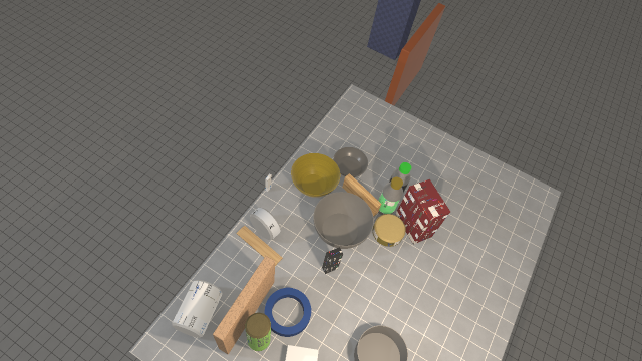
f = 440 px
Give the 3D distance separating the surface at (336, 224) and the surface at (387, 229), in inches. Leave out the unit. 5
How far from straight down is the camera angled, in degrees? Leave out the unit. 33
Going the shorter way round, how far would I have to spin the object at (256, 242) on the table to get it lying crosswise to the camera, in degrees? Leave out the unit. 40
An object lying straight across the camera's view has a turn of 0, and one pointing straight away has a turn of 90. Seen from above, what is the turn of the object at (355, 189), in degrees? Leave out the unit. 47
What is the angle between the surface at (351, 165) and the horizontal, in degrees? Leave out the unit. 0
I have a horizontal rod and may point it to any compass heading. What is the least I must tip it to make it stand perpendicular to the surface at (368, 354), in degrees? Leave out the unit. 90
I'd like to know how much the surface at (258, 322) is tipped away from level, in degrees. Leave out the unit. 0
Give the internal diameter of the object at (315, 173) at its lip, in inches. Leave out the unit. 5
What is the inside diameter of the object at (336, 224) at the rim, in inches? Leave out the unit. 6
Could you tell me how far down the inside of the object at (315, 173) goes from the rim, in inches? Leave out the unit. 2
